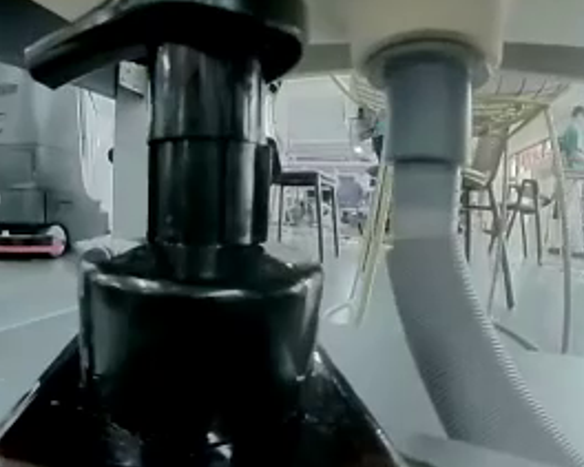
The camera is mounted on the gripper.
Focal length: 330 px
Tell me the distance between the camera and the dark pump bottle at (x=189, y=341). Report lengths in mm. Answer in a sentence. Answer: Measured from the camera, the dark pump bottle at (x=189, y=341) is 68 mm away.
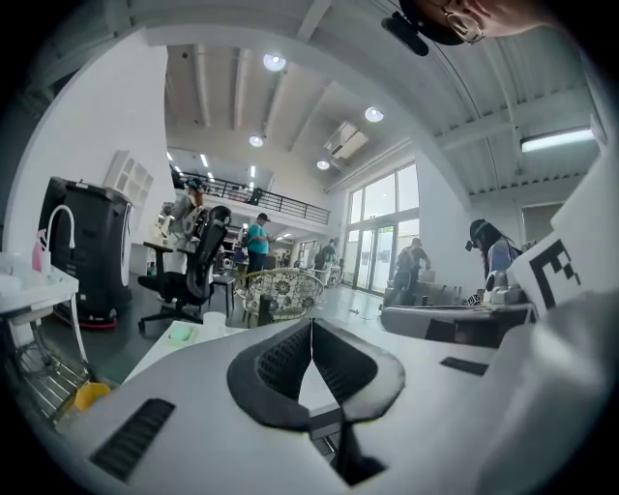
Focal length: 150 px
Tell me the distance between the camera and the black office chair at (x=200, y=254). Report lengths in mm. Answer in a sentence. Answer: Measured from the camera, the black office chair at (x=200, y=254) is 940 mm away.
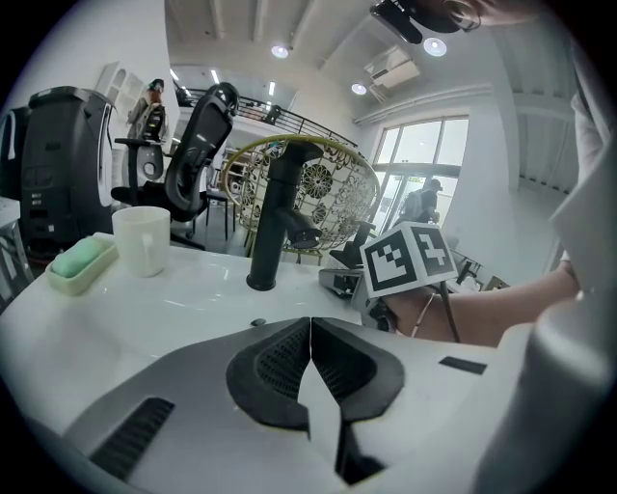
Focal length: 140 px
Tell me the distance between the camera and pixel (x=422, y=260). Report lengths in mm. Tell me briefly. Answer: Measured from the camera, pixel (x=422, y=260) is 112 mm away.
